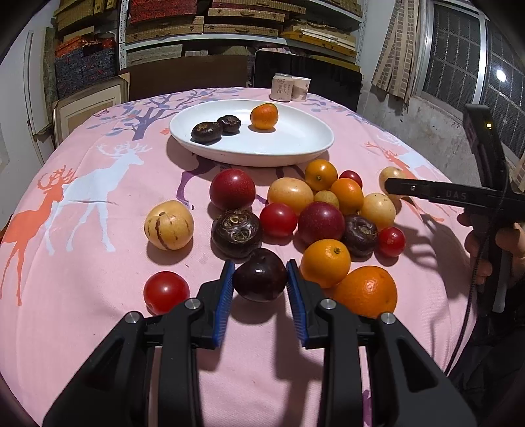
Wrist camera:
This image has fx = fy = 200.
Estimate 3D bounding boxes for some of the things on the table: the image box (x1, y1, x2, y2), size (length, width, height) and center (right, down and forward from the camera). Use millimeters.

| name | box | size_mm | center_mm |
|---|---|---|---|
| yellow striped pepino melon | [144, 200, 194, 250] | [34, 33, 30] | [-67, 13, 141] |
| red cherry tomato | [259, 203, 297, 238] | [28, 24, 20] | [13, 8, 165] |

